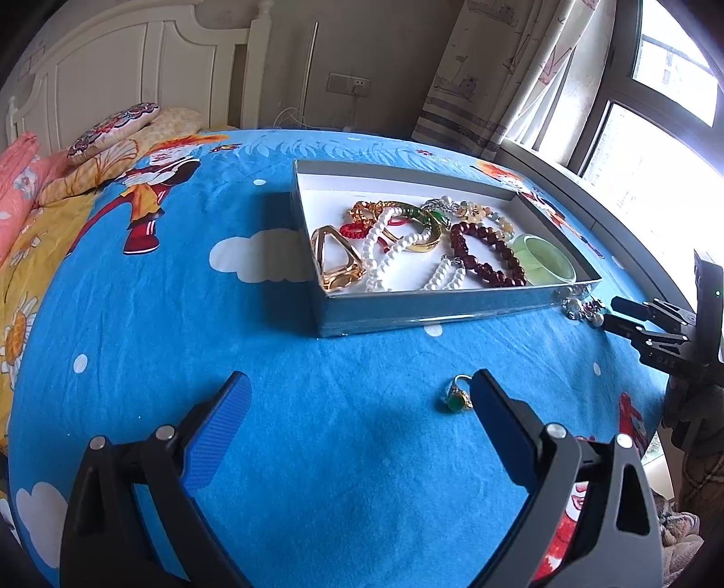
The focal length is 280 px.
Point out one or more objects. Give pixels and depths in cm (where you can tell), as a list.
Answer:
- pale green bangle [545, 260]
- white headboard [135, 59]
- green stone [457, 395]: 12.8 cm
- pink quilt [27, 177]
- blue cartoon-print cover [271, 385]: 12.2 cm
- dark red bead bracelet [487, 253]

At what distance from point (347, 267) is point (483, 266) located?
0.109 meters

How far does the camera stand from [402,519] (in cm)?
9.0

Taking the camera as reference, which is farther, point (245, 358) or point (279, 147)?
point (279, 147)

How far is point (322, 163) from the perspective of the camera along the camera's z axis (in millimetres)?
238

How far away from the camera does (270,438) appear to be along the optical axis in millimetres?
105

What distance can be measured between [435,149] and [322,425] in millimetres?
540

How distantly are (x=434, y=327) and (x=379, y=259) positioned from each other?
6.1 cm

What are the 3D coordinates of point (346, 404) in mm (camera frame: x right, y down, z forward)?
(-7, 50, 124)

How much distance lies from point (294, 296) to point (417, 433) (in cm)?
10.2

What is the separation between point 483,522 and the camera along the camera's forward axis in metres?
0.089

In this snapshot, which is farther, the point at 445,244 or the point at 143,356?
the point at 445,244

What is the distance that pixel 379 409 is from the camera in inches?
4.92

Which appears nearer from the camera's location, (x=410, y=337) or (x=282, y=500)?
(x=282, y=500)

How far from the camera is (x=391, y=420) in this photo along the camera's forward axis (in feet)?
0.400

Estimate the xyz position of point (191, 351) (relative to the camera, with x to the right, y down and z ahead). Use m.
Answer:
(-0.087, 0.028, 0.122)

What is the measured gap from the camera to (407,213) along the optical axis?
9.28 inches

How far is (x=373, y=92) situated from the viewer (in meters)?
0.941
